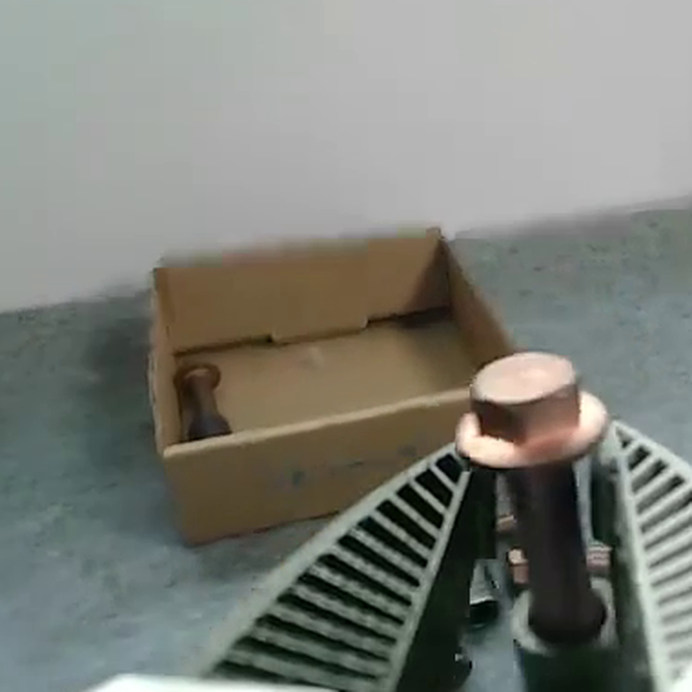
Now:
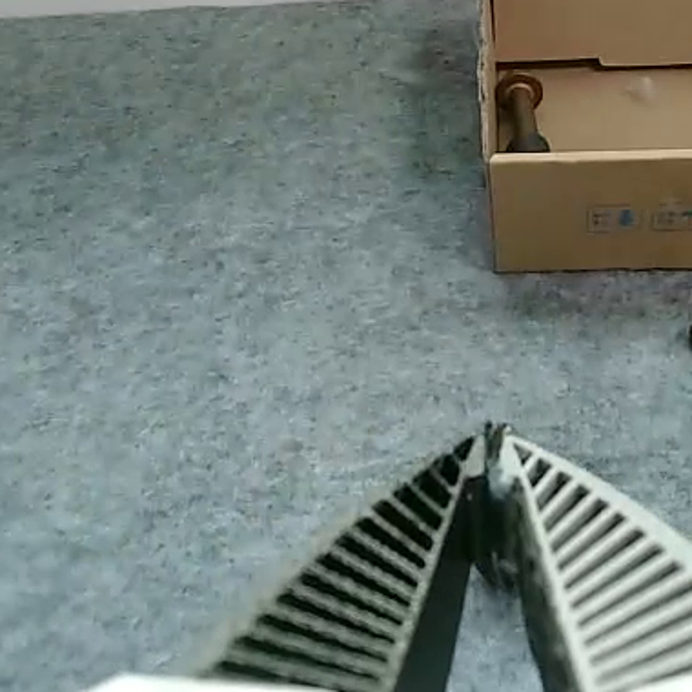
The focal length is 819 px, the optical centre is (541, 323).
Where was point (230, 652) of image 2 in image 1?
on the gripper
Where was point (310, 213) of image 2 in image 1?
out of view
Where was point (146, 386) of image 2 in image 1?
out of view
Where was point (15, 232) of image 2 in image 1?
out of view
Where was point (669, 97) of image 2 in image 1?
[336, 360]
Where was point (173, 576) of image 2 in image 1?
out of view
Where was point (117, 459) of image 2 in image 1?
out of view
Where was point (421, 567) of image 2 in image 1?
on the gripper
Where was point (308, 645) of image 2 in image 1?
on the gripper
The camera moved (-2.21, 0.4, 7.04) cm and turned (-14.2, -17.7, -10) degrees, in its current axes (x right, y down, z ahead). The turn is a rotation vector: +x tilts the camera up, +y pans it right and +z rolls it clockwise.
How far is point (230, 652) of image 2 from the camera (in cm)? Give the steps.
In image 1: it moves with the camera, so can't triangulate
Estimated depth ≈ 8.3 cm
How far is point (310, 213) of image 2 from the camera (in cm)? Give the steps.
In image 1: out of view, so can't triangulate
Estimated depth ≈ 32.0 cm
